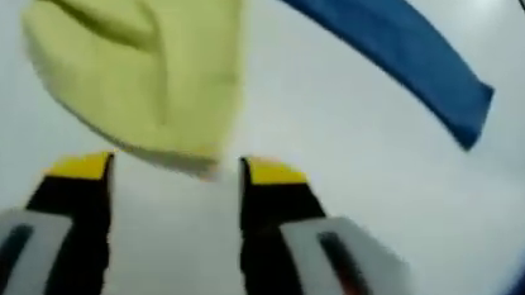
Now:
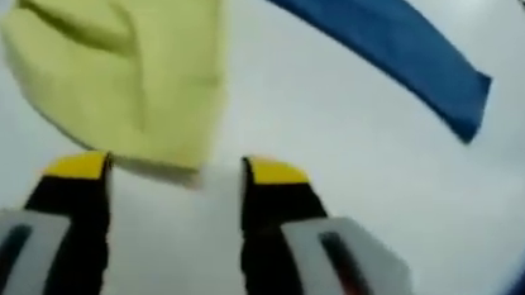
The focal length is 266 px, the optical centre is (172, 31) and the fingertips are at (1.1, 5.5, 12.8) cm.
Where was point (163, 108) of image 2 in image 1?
[184, 103]
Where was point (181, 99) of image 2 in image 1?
[202, 96]
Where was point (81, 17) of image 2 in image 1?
[104, 11]
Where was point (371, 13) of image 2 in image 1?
[382, 20]
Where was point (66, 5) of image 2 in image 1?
[89, 0]
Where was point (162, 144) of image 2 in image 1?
[181, 138]
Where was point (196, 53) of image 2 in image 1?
[216, 53]
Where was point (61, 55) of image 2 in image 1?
[84, 48]
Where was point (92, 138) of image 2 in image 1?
[114, 129]
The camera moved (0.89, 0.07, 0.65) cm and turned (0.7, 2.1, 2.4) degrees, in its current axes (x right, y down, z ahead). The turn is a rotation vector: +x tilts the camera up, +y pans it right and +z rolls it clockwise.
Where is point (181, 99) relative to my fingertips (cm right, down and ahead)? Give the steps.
Same point in image 1: (202, 96)
Lens distortion: small
With the camera's turn undone = (202, 96) rotated by (-0.7, -2.1, -2.4) degrees = (195, 98)
Disparity in x = 195 − 181 = 14 px
Pixels from centre = 195 − 172 = 23 px
Depth = (focal length × move right − pixels from centre × move ahead) / disparity = (266 × 0.89 − 23 × 0.65) / 14 = (236.74 − 14.95) / 14 = 221.79 / 14 = 15.8 cm
Right of the camera = (x − centre x) × depth / focal length = (181 − 172) × 15.8 / 266 = 0.5 cm
Down from the camera = (y − centre y) × depth / focal length = (99 − 31) × 15.8 / 266 = 4.0 cm
From the fingertips = (right, down, depth) − fingertips = (0.5, 4.0, 15.8) − (1.1, 5.5, 12.8) = (-0.6, -1.5, 3.0) cm
Between the fingers? no
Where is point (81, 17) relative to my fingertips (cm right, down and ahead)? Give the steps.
Same point in image 1: (104, 11)
Lens distortion: too large to triangulate
Depth ≈ 21.1 cm
Right of the camera ≈ -7.5 cm
Down from the camera ≈ -1.2 cm
From the fingertips = (right, down, depth) − fingertips = (-7.5, -1.2, 21.1) − (1.1, 5.5, 12.8) = (-8.6, -6.7, 8.3) cm
Between the fingers? no
